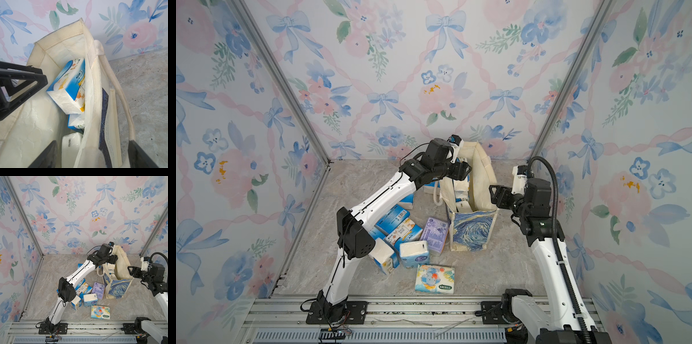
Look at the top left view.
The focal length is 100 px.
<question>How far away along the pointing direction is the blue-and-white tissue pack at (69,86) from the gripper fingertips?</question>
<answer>It's 148 mm.</answer>
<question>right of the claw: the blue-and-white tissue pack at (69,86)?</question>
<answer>No</answer>
